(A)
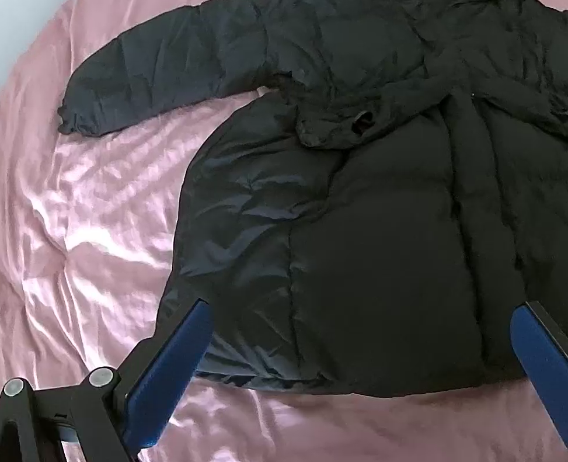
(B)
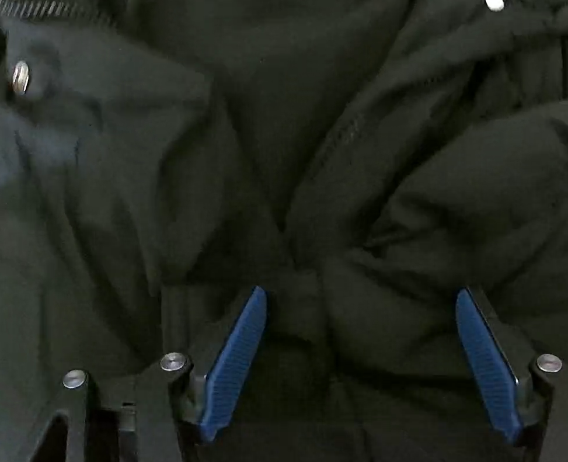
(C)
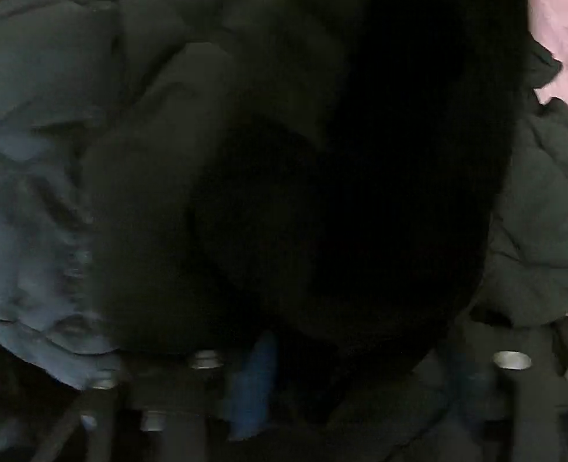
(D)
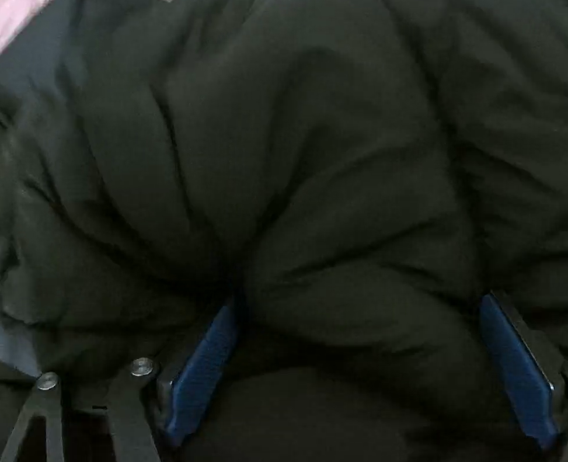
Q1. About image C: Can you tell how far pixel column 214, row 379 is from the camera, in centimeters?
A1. 8.3 cm

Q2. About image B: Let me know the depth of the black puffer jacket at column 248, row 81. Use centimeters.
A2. 12.1 cm

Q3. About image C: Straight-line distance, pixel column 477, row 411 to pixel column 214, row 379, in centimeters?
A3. 6.1 cm

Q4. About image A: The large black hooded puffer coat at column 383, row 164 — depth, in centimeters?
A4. 33.4 cm

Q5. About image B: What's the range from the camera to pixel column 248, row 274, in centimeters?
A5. 11.6 cm

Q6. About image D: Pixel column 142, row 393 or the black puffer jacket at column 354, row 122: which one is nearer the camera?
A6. Pixel column 142, row 393

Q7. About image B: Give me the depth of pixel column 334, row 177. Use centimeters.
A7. 11.9 cm

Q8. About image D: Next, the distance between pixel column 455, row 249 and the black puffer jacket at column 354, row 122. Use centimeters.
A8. 4.8 cm

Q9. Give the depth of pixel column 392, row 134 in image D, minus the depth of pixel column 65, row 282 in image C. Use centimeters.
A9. -2.4 cm

